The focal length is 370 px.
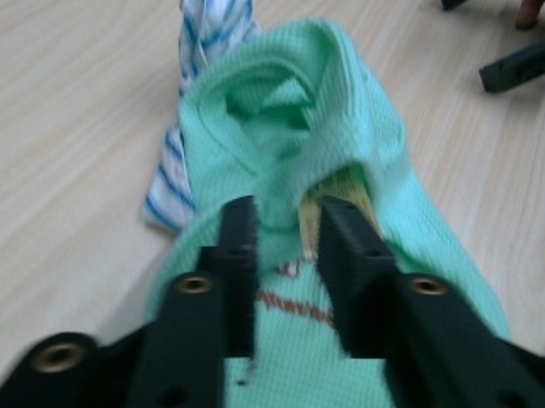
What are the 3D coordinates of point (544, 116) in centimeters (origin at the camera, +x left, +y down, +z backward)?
(-18.0, -5.8, -25.1)

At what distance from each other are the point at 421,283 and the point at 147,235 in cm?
12.9

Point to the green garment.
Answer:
(295,109)

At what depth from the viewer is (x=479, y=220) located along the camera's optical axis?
201 millimetres

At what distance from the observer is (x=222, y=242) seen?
83 millimetres

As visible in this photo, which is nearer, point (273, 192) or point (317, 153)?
point (317, 153)

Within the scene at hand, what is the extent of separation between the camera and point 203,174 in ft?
0.550

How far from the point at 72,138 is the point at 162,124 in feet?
0.155

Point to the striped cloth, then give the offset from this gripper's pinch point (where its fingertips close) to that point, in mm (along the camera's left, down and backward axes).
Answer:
(179, 170), offset (47, -23, -54)

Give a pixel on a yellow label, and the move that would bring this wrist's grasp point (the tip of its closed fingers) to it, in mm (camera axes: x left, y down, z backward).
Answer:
(346, 184), offset (-21, -14, -14)

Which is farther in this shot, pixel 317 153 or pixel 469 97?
pixel 469 97

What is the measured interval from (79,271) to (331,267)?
11.8 cm

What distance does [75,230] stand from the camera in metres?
0.164

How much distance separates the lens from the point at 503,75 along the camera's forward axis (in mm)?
235

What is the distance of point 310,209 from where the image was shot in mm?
132

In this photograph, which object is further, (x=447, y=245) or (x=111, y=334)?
(x=447, y=245)

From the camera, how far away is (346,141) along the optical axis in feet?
0.385

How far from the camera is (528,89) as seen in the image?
0.264 m

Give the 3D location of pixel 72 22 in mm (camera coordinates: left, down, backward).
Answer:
(131, -118, -234)

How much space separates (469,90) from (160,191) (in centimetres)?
21.5
